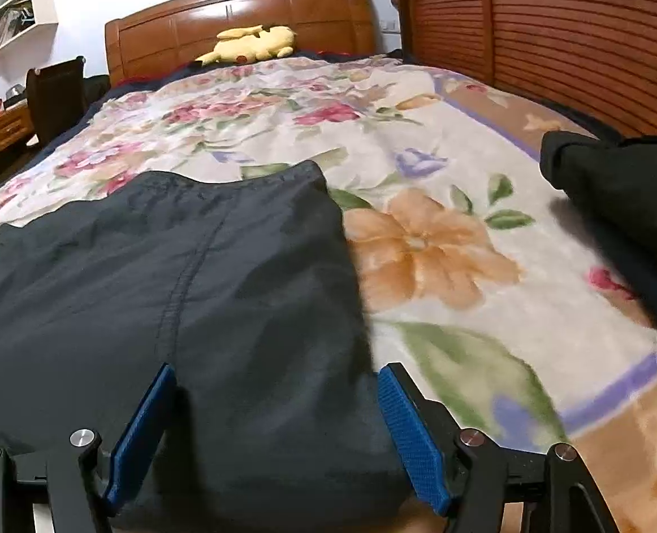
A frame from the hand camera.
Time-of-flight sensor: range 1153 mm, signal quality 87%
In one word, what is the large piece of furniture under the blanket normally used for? Sleeping
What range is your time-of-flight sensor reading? 1153 mm
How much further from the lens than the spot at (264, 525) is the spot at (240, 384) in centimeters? 2.6
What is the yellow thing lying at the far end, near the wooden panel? A plush toy
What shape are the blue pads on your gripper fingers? Long and roughly rectangular
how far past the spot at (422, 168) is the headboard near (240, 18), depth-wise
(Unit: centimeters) 104.1
